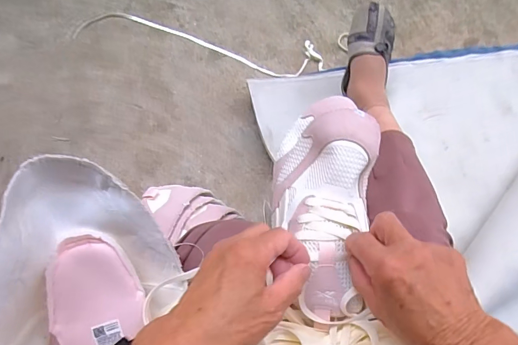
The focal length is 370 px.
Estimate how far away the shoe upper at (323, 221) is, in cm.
37.1
